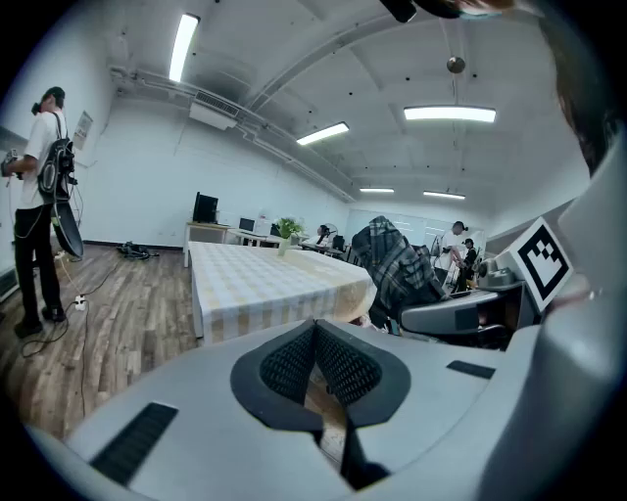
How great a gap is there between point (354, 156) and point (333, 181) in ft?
4.542

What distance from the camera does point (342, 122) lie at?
84.73 inches

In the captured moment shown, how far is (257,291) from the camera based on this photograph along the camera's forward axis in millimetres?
476

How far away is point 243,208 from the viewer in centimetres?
385.6

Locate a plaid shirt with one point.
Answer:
[394,264]

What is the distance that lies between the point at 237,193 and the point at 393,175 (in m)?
5.565

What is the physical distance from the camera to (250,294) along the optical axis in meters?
0.443

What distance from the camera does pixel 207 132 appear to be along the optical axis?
100.16 inches

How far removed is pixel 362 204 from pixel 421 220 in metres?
2.815

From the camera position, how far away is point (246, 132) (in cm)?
282.4

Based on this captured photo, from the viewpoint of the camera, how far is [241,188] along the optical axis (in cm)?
366.2

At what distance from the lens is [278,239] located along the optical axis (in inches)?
99.50

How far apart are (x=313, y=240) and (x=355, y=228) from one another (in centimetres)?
403.8

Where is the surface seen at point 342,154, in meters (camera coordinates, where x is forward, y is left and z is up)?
(4.876, -1.028, 3.565)

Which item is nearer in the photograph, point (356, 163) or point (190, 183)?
point (190, 183)

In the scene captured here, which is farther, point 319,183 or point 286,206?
point 319,183

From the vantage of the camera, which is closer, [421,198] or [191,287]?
[191,287]

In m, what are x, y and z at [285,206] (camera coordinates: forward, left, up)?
(4.864, 0.982, 1.471)
